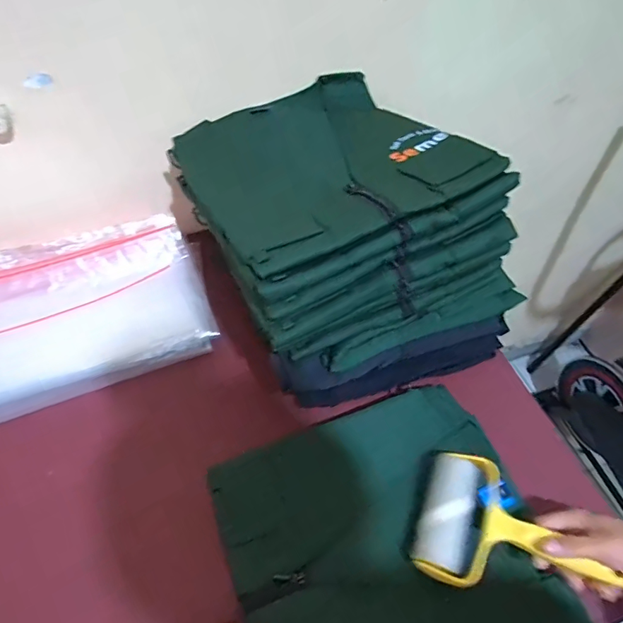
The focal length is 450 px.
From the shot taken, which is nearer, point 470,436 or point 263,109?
point 470,436

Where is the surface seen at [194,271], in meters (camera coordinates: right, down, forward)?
(-0.167, -0.057, 0.649)

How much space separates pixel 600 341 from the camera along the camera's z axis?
5.410ft

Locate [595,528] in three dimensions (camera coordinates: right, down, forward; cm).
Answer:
(25.4, 19.4, 40.5)

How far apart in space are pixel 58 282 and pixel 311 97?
1.414ft

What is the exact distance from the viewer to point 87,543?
46.3 centimetres

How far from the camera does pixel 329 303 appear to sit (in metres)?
0.417

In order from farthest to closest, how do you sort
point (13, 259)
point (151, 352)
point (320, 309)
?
1. point (13, 259)
2. point (151, 352)
3. point (320, 309)

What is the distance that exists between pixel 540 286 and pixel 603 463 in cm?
55.2

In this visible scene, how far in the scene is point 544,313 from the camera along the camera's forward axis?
1.430 meters

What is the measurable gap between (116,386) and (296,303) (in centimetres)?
28.6

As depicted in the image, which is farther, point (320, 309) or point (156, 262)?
point (156, 262)

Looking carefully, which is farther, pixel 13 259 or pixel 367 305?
pixel 13 259

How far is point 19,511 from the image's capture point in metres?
0.465

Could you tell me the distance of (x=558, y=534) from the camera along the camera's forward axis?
0.403m

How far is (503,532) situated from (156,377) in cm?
41.7

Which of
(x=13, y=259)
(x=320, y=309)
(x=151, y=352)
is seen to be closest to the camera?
(x=320, y=309)

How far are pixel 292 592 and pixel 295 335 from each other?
254mm

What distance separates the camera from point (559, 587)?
42.5cm

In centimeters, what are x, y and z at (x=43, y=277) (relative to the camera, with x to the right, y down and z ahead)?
(-37.1, -4.7, 62.7)

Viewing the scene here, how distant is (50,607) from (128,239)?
1.449 ft

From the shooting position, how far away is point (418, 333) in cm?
50.2

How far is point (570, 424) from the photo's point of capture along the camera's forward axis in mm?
1401
